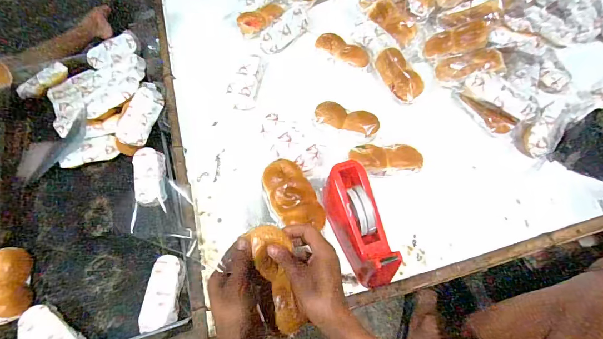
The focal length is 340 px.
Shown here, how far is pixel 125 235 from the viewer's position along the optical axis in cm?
77.5

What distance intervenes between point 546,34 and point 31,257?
137.7cm

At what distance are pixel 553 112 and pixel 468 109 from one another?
169mm

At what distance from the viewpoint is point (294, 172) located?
65.1cm

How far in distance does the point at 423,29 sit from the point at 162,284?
0.89 m

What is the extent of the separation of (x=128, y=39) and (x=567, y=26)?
3.962 ft

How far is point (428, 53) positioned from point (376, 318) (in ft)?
2.14

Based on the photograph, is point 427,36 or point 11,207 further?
point 427,36

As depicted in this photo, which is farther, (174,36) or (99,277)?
(174,36)

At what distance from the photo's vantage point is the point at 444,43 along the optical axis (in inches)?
32.56

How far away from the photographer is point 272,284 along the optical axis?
1.430ft

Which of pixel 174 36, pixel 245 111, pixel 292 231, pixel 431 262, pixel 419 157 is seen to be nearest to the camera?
pixel 292 231

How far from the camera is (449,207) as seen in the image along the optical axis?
0.70 metres

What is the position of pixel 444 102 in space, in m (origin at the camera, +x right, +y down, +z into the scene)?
(0.343, -0.161, 0.823)

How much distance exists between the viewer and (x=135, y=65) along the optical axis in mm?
902

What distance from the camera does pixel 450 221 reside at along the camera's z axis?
26.62 inches

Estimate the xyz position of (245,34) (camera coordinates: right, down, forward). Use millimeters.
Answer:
(-150, -361, 914)

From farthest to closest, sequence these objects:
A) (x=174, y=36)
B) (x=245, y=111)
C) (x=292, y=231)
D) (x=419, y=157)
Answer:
(x=174, y=36) > (x=245, y=111) > (x=419, y=157) > (x=292, y=231)

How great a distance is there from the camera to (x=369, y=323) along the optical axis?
807 millimetres

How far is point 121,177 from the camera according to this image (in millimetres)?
856

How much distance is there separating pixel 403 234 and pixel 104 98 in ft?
2.52

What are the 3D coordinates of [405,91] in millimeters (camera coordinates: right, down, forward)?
(242, -181, 794)

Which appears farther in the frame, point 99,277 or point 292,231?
point 99,277
